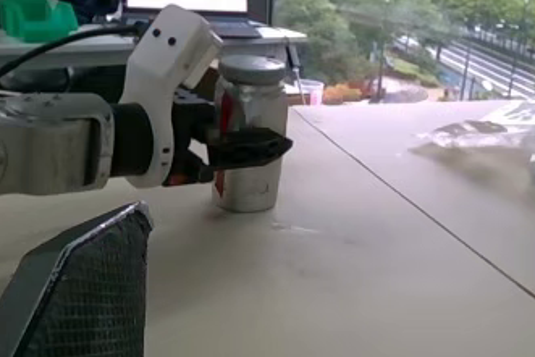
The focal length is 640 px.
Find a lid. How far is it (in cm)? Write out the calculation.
Location: (256, 70)
Edge pixels: (220, 70), (285, 70)
Span in the image = 285 - 220 = 65 px
Real span ≈ 4.7 cm
Distance = focal length · real span / span in the image = 640 · 4.7 / 65 = 46.3 cm
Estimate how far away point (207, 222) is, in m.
0.431
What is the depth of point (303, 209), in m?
0.487
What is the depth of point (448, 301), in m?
0.380
